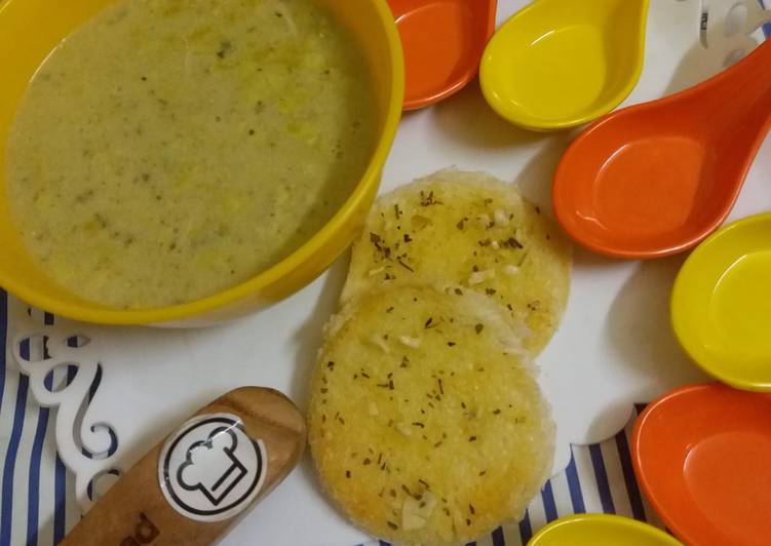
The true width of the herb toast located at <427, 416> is 2.7 in.
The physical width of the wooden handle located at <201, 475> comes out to 1.2 in.
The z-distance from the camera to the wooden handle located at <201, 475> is 12.5 in.
